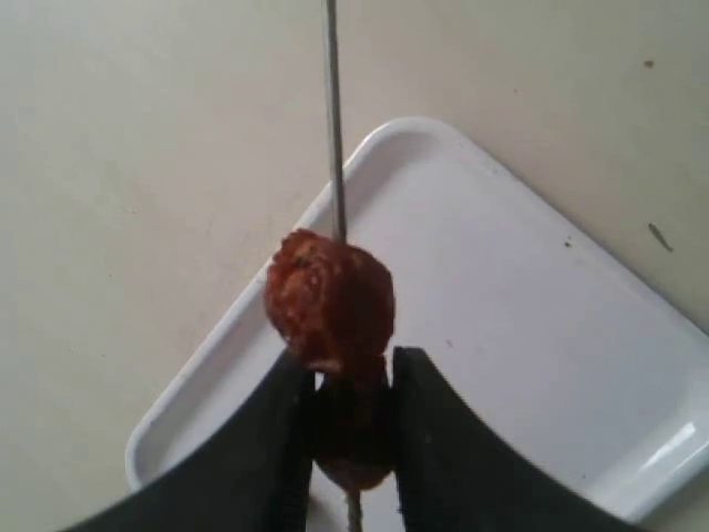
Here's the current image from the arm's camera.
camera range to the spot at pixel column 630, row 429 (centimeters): 23
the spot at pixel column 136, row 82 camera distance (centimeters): 29
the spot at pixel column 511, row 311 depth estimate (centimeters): 24
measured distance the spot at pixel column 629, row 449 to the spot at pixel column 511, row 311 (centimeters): 7
